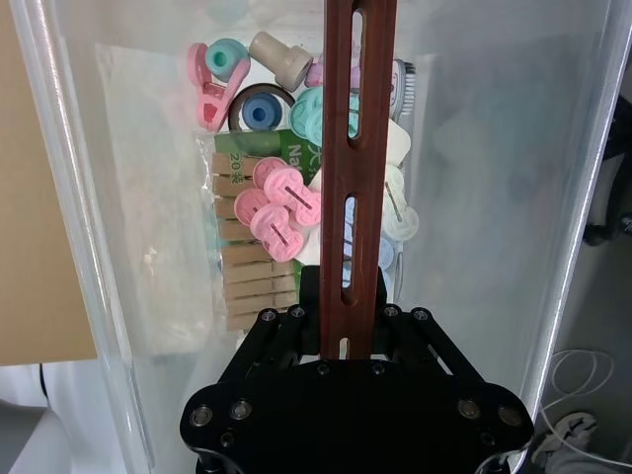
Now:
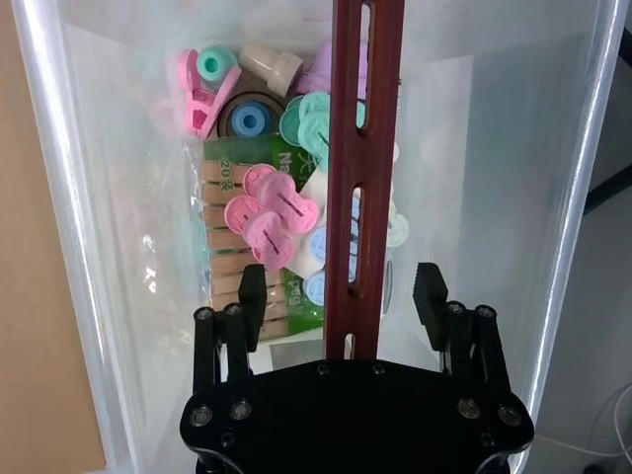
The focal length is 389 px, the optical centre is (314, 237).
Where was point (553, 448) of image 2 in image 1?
hidden
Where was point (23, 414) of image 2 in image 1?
[49, 308]
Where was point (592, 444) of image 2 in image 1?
hidden
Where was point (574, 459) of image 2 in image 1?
hidden
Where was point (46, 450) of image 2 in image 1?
[64, 341]
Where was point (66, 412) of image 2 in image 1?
[85, 309]
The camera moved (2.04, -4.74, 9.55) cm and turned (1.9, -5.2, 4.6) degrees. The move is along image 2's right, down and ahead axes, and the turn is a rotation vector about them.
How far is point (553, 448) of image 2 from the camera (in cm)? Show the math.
Match in image 1: hidden, so can't triangulate
Estimated depth: about 124.5 cm
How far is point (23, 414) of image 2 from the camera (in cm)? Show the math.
Match in image 1: (49, 308)
Lens distortion: small
Without the rotation = (49, 308) rotated by (-1.9, 5.2, -4.6) degrees = (103, 336)
Shift in x = 103 - 23 = 80 px
Pixels from centre = 103 - 314 = -211 px
Depth = (focal length * move right - pixels from centre * move ahead) / shift = (389 * 2.04 - (-211) * 9.55) / 80 = (793.56 - (-2015.05)) / 80 = 2808.61 / 80 = 35.1 cm
